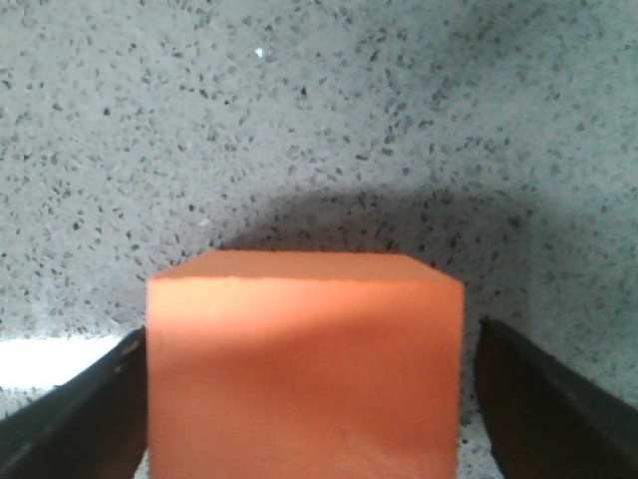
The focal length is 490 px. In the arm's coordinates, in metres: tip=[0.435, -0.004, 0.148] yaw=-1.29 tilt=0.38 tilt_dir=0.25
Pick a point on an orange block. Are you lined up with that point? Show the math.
Orange block: at (300, 364)
Going straight down, the gripper lands at: (328, 362)
Offset right in the picture ≈ -0.006 m
Offset up in the picture ≈ 0.006 m
Picture right, in the arm's axes = (cos(yaw), sin(yaw)) = (cos(-1.29), sin(-1.29)) = (0.277, -0.961)
Picture up, in the arm's axes = (-sin(yaw), cos(yaw)) = (0.961, 0.277)
Move = offset right · picture right + offset up · picture up = -0.006 · (0.277, -0.961) + 0.006 · (0.961, 0.277) = (0.004, 0.007) m
Goal = tip + move = (0.435, -0.004) + (0.004, 0.007) = (0.439, 0.003) m
Length of the move = √(0.004² + 0.007²) = 0.008 m
Lined up (within 0.02 m)? 0.008 < 0.02, so yes
